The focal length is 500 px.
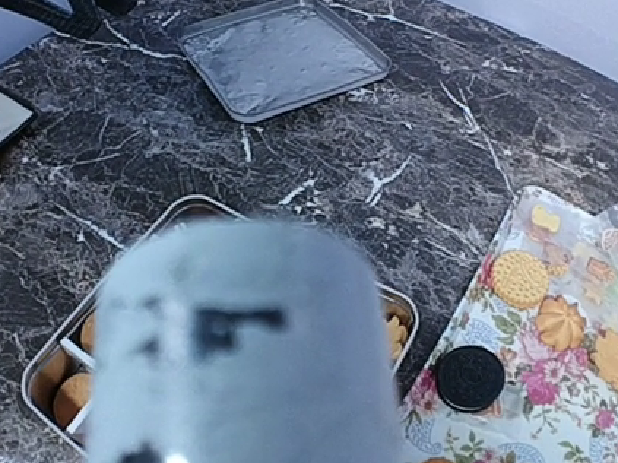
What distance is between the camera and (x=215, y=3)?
591 mm

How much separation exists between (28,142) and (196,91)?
18.1cm

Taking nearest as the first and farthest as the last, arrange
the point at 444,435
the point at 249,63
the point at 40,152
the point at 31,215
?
the point at 444,435 → the point at 31,215 → the point at 40,152 → the point at 249,63

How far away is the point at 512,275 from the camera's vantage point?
357 mm

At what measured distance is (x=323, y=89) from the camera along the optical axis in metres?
0.487

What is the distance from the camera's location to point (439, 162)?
1.443 feet

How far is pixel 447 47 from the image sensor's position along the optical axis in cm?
54.8

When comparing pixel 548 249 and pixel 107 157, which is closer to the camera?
pixel 548 249

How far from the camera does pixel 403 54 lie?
533 mm

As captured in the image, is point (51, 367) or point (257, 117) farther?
point (257, 117)

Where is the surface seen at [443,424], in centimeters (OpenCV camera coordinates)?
(9.0, 12.6, 30.5)

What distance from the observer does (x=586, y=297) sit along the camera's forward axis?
355 millimetres

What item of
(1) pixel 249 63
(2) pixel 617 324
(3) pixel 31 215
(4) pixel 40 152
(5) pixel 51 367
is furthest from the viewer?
(1) pixel 249 63

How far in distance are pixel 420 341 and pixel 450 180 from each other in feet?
0.510

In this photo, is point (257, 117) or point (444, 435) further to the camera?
point (257, 117)

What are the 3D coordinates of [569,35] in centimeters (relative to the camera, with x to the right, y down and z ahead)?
(34.6, -24.4, 56.1)

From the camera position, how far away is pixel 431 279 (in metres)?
0.371

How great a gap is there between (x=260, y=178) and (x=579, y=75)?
16.39 inches

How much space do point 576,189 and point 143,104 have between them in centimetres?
43.2

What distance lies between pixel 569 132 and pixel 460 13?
0.228 meters

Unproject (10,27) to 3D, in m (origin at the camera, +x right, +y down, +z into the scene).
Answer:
(-0.395, -0.273, 0.546)

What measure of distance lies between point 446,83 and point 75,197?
388 mm

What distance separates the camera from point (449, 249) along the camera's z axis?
387 mm
